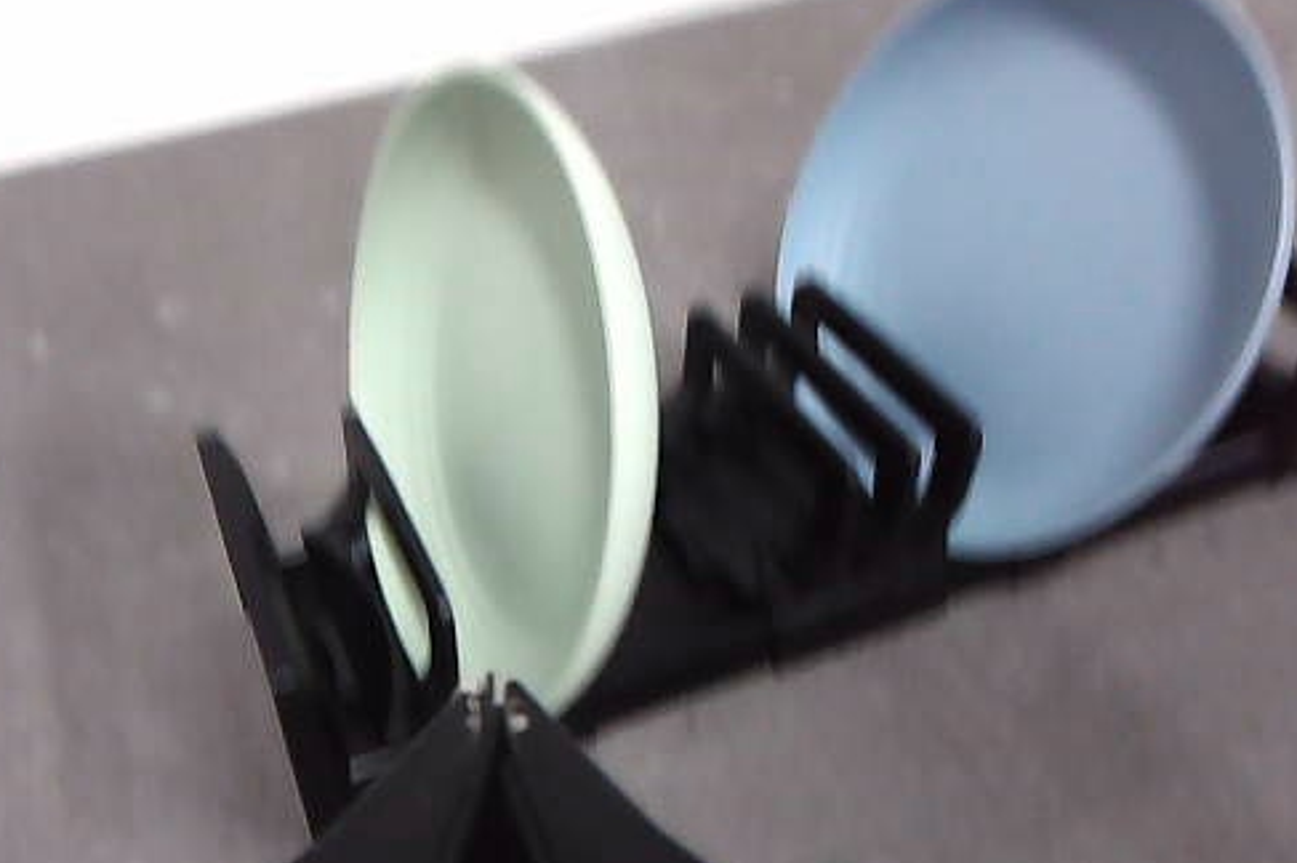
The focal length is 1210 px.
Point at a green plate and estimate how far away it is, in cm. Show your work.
Location: (507, 390)
Edge pixels: (503, 70), (503, 675)
Apparent span = 675 - 70 = 605 px
Real span ~ 18.3 cm
Distance from the camera = focal length * real span / apparent span = 1210 * 18.3 / 605 = 36.6 cm
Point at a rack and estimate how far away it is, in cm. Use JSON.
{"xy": [797, 520], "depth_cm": 43.2}
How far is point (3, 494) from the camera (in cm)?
52.0
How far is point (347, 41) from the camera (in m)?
0.764
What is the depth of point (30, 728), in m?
0.426
